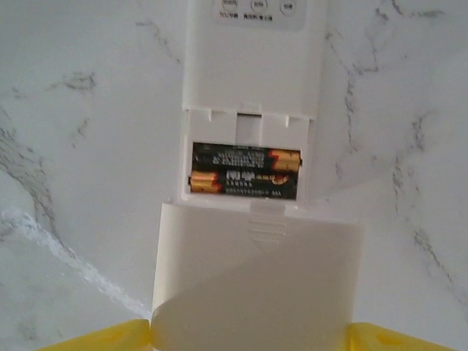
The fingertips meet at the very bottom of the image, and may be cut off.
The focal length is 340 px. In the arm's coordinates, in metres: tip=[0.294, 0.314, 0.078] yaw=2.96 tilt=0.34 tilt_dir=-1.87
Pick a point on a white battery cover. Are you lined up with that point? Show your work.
White battery cover: pixel (256, 282)
Where the gripper would land: (249, 335)
Offset right in the picture: about 0.001 m
Offset up in the picture: about 0.015 m
Picture right, in the arm's axes = (cos(yaw), sin(yaw)) = (cos(2.96), sin(2.96)) = (-0.984, 0.181)
Picture up, in the arm's axes = (-sin(yaw), cos(yaw)) = (-0.181, -0.984)
Move = offset right * picture right + offset up * picture up = 0.001 * (-0.984, 0.181) + 0.015 * (-0.181, -0.984) = (-0.004, -0.015) m
Goal = tip + move = (0.294, 0.314) + (-0.004, -0.015) = (0.290, 0.299) m
Length of the move = sqrt((-0.004)^2 + (-0.015)^2) = 0.016 m
Lined up (within 0.02 m)? 0.016 < 0.02, so yes
